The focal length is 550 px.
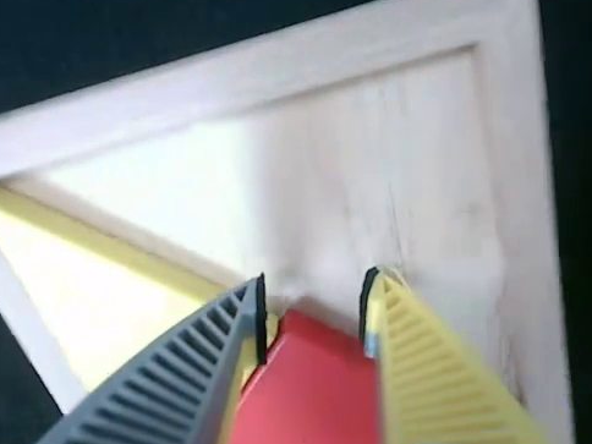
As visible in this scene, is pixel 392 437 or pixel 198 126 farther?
pixel 198 126

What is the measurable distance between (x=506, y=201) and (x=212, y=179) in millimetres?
61

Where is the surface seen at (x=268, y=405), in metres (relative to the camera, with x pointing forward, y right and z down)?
(0.132, -0.007, 0.043)

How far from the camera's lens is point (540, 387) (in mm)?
133

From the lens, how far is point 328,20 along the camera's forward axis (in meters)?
0.098

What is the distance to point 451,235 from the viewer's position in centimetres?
12.1

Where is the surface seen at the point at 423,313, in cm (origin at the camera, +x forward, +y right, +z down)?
(10.9, 2.5, 1.8)

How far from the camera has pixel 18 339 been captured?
131 millimetres

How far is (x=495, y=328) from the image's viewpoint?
0.132 metres

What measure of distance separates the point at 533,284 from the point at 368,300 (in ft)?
0.122

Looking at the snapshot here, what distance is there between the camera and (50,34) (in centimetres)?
10.2

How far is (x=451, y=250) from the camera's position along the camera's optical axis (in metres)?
0.123

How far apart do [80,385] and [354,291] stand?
0.072 m

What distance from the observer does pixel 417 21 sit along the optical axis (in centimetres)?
9.7

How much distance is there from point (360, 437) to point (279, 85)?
0.284ft

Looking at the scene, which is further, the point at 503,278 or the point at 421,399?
the point at 503,278

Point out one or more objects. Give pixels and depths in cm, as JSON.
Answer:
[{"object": "yellow triangle", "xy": [98, 292], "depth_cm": 12.5}, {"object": "tray", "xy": [525, 169], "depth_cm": 11.0}]

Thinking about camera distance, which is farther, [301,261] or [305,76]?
[301,261]
